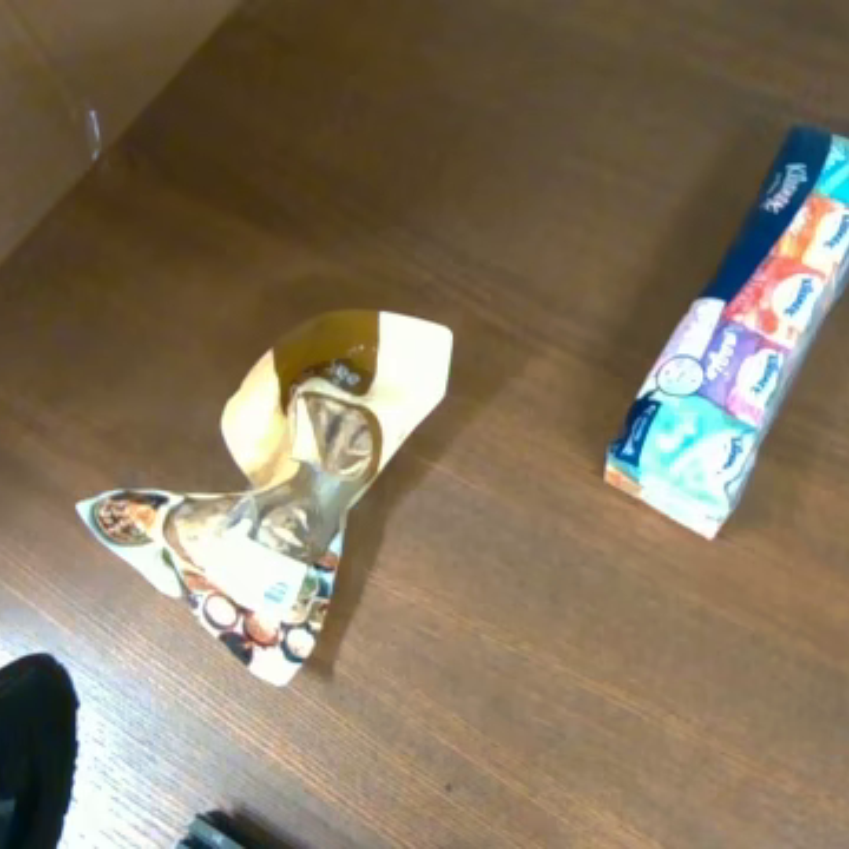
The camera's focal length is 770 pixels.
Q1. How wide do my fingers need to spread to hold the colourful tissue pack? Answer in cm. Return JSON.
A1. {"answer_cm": 6.5}

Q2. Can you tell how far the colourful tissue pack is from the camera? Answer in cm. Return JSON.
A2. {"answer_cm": 40.0}

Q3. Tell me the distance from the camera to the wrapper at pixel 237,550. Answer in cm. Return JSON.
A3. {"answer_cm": 40.8}

